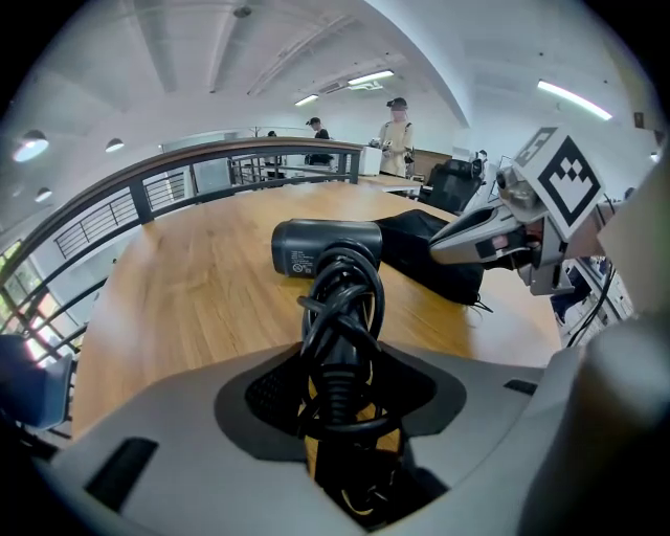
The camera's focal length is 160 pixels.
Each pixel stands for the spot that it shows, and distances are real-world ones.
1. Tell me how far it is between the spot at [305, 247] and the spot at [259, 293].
0.086 m.
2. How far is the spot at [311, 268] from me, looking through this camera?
0.141 m.
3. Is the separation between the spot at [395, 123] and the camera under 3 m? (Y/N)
Y.
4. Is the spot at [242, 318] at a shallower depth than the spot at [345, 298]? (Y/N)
N.
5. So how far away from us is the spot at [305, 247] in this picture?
0.137 m.
